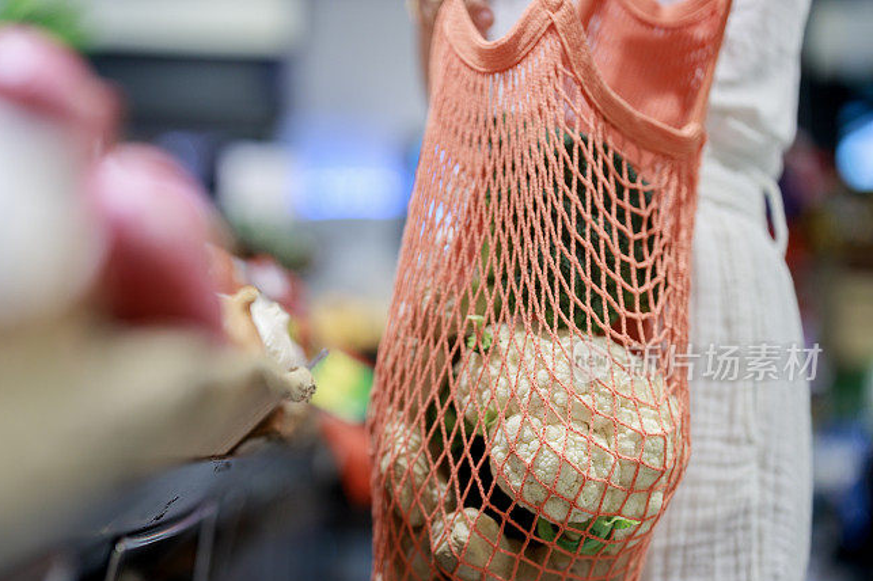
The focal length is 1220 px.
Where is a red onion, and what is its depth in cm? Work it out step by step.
Location: (155, 240)
Endpoints: (128, 144), (179, 323)
Size in pixels = √((179 - 128)² + (323 - 144)²) = 186 px
Physical size ≈ 7.0 cm
Distance = focal length × physical size / size in pixels = 1220 × 7.0 / 186 = 45.9 cm
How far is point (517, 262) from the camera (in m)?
0.613
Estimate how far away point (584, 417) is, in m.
0.580
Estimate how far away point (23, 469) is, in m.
0.339
